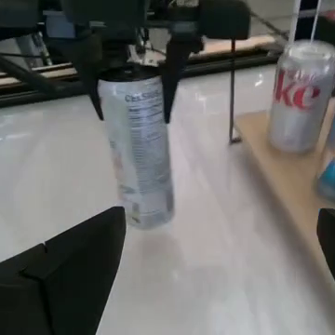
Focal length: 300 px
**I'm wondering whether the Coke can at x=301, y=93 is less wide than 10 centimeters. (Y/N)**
Y

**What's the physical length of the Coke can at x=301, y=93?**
Maybe 13.1 centimeters.

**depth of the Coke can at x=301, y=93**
The Coke can at x=301, y=93 sits about 32.5 centimeters away.

